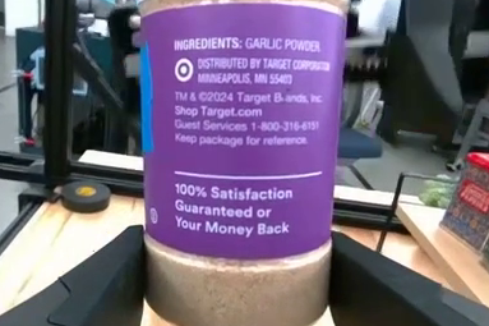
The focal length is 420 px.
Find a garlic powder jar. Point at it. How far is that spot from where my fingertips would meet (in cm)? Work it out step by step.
Where the fingertips would meet: at (238, 247), depth ≈ 10.9 cm
Garlic powder jar: at (241, 137), depth ≈ 8.1 cm
Forward = object depth - fingertip depth = 8.1 - 10.9 = -2.8 cm
Right of the fingertips ≈ -0.2 cm
Down from the fingertips ≈ -2.6 cm
Distance = √(forward² + right² + down²) = √((-2.8)² + (-0.2)² + (-2.6)²) = 3.8 cm
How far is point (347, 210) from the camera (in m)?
0.76
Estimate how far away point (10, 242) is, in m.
0.55
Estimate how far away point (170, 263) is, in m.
0.09
